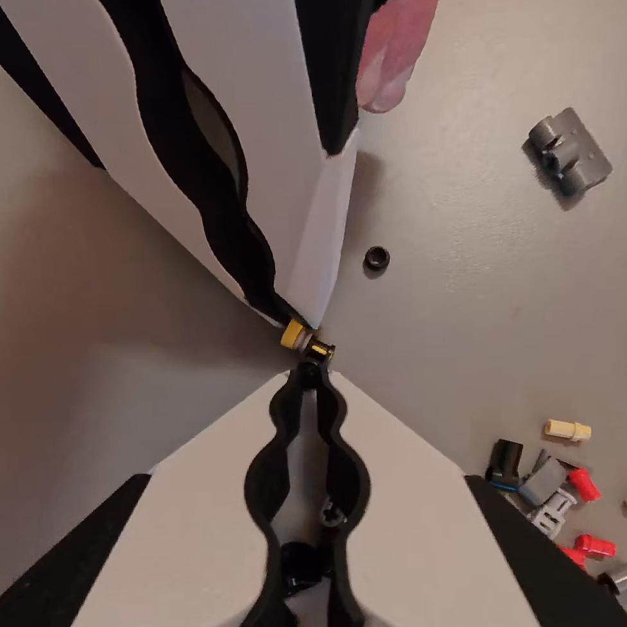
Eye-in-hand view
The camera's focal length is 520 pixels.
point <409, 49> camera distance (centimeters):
14.0
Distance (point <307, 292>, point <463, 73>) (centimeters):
9.2
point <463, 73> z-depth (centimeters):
18.4
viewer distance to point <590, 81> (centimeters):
18.0
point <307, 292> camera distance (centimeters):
14.5
